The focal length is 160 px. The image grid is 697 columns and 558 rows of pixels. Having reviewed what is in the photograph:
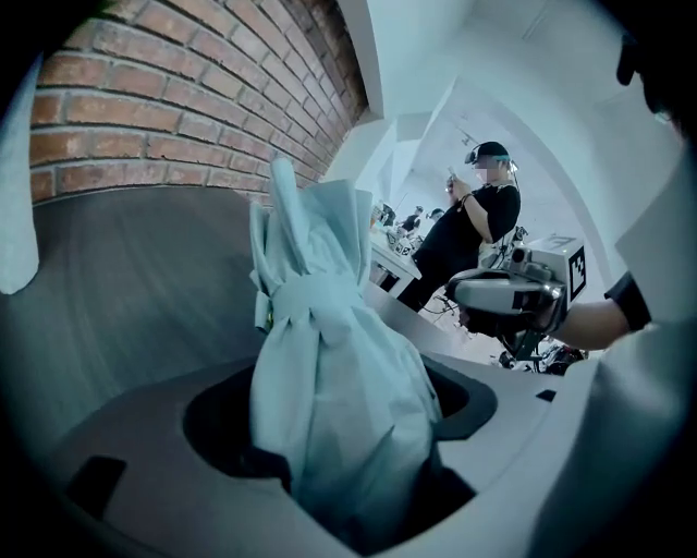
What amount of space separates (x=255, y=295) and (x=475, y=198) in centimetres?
111.0

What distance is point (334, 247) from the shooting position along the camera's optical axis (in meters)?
0.102

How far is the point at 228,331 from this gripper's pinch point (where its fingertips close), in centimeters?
12.3

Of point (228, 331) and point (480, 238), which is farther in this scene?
point (480, 238)

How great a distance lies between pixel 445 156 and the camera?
110.53 inches

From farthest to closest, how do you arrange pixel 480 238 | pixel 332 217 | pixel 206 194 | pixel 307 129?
pixel 480 238 > pixel 307 129 > pixel 206 194 > pixel 332 217

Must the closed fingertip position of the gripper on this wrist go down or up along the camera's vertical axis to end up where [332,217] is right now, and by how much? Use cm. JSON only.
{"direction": "up", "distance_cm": 9.2}

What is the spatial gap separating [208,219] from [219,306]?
212mm

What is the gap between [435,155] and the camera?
2996 millimetres

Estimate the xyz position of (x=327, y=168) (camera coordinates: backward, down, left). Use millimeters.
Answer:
(-893, -655, 128)

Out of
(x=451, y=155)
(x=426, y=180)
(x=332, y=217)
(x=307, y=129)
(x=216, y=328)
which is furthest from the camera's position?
(x=426, y=180)

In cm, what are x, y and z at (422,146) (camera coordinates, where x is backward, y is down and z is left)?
(-301.2, -297.3, -169.1)

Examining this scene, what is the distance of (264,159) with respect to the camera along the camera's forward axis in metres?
0.469

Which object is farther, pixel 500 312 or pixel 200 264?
pixel 200 264

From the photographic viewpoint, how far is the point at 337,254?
0.102m

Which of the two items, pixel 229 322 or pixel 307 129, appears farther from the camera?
pixel 307 129

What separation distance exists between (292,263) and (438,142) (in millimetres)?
4152

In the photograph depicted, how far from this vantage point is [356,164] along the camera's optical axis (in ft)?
2.828

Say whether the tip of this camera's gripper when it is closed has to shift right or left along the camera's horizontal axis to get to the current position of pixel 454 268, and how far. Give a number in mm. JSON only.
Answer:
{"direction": "right", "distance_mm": 621}

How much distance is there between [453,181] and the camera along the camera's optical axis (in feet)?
2.689

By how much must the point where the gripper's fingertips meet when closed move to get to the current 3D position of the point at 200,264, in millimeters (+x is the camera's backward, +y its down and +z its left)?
(-57, -68, 194)

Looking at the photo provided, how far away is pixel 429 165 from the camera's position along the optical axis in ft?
11.159

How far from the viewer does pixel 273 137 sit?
436mm

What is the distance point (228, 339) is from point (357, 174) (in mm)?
1015

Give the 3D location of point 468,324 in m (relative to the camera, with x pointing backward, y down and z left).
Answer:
(-0.178, 0.062, -0.154)

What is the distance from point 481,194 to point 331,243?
111.3cm

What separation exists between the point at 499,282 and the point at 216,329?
27.5 cm
